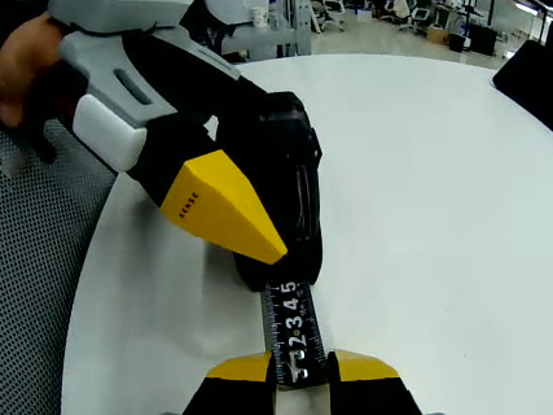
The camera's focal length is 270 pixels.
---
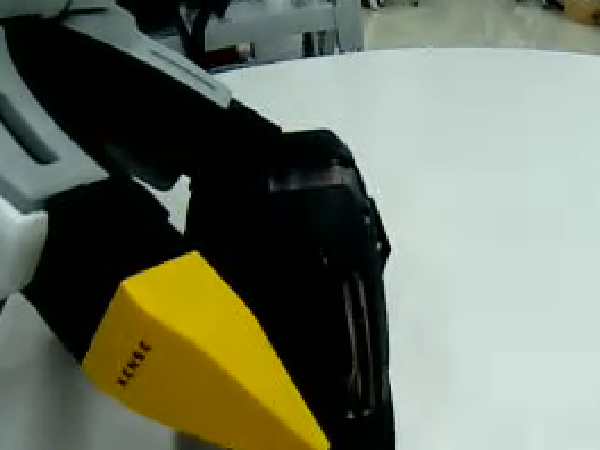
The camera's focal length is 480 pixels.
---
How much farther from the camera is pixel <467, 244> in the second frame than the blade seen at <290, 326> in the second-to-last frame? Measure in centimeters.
8.5 centimeters.
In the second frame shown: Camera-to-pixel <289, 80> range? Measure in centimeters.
About 40.3 centimeters.
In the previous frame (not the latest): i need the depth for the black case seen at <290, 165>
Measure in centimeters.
About 10.9 centimeters.
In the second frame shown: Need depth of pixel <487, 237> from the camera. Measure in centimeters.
About 20.8 centimeters.
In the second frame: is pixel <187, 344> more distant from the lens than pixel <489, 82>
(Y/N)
N.
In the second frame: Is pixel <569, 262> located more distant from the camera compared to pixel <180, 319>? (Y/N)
Y.
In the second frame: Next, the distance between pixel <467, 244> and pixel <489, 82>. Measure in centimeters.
About 22.4 centimeters.
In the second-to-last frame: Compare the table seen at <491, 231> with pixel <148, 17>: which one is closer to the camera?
Pixel <148, 17>.
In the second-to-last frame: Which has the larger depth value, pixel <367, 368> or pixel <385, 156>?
Pixel <385, 156>.
